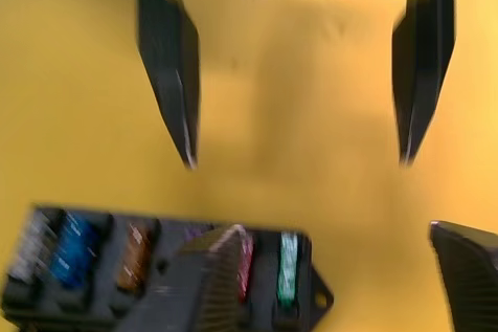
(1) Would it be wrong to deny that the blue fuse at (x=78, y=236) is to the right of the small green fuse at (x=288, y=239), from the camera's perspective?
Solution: No
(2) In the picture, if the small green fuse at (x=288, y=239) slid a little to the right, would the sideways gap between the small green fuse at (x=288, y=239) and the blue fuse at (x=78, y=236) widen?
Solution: Yes
